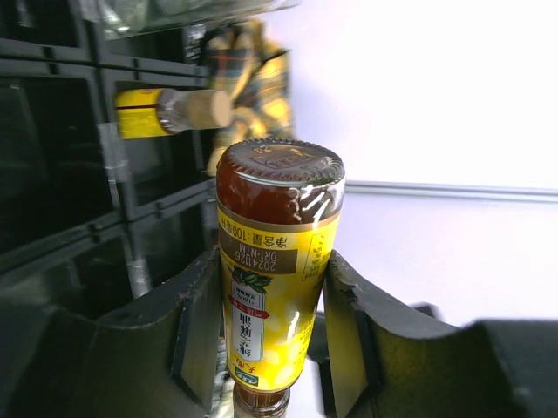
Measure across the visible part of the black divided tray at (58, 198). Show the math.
Actual size ≈ 12.2 cm
Opposite edges: (60, 64), (60, 246)
Size in pixels = 246 - 64 = 182 px
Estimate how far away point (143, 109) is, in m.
0.27
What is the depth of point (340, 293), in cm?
10.4
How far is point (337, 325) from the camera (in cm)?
10.8
